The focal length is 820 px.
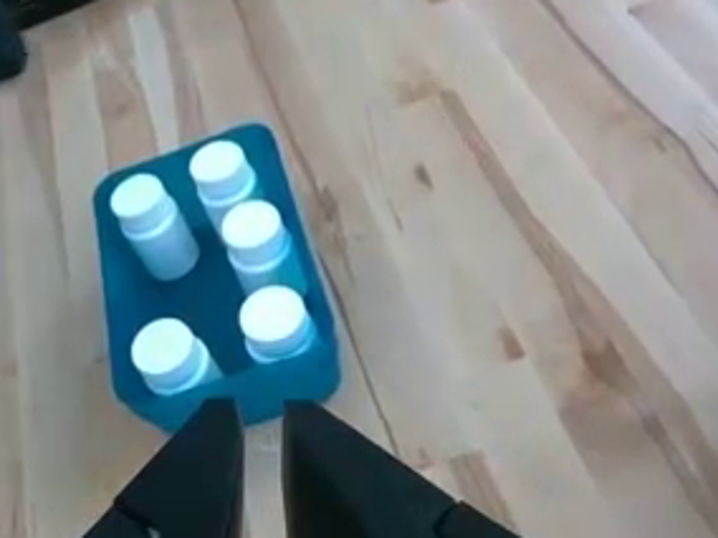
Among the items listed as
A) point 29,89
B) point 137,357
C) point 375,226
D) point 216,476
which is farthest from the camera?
point 29,89

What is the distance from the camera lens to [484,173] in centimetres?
56.6

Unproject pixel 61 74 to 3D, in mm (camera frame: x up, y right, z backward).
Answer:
(179, -270, -722)

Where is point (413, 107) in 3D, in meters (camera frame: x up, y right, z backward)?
(0.116, 0.036, -0.615)

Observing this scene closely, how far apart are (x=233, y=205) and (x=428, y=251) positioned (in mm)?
126

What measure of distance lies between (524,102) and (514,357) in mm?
202

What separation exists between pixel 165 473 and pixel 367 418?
1.316ft

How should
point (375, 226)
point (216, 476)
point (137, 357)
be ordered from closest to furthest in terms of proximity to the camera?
1. point (216, 476)
2. point (137, 357)
3. point (375, 226)

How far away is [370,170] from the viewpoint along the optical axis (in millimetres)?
585

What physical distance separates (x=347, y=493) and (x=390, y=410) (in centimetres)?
40.0

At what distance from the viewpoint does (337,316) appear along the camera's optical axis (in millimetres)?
518

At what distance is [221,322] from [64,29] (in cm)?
40.7

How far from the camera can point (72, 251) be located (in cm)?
59.1

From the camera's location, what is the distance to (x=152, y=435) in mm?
487

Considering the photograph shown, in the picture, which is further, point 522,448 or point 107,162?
point 107,162

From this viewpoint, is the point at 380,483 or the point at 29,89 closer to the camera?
the point at 380,483

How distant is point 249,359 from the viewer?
0.505 metres

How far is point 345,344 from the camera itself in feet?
1.659

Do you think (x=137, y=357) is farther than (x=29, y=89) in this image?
No

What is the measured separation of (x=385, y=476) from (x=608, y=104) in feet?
1.768

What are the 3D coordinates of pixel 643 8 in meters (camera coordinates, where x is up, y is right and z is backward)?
(0.181, 0.194, -0.630)

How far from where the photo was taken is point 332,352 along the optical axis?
0.452m

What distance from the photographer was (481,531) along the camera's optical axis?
0.072 metres
